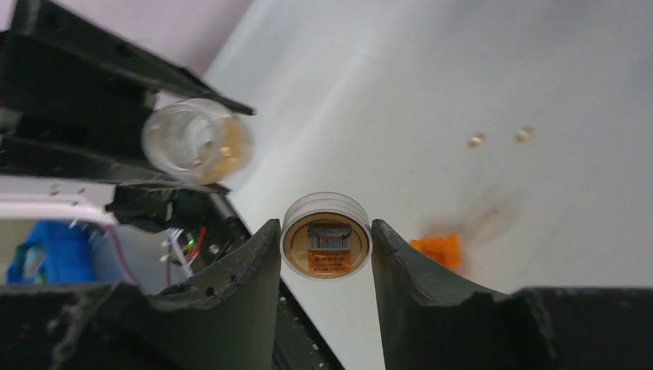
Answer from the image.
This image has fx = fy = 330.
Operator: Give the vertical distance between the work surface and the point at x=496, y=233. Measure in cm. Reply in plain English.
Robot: Its height is 0.0 cm.
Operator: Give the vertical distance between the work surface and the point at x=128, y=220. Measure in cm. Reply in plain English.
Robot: It's 12.6 cm up.
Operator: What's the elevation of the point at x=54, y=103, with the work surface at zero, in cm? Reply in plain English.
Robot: Its height is 30.5 cm.
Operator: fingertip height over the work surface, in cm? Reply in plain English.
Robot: The drop is 23.6 cm.
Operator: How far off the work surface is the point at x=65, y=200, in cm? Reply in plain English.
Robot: It's 19.7 cm up.
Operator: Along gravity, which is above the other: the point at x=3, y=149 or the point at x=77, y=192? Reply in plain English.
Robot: It's the point at x=3, y=149.
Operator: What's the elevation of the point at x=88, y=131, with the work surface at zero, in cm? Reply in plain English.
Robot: Its height is 28.3 cm.
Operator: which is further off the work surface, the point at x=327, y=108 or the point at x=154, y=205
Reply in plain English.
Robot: It's the point at x=154, y=205.
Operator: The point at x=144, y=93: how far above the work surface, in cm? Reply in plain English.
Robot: Its height is 25.8 cm.
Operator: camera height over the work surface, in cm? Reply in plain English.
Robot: It's 36.0 cm up.
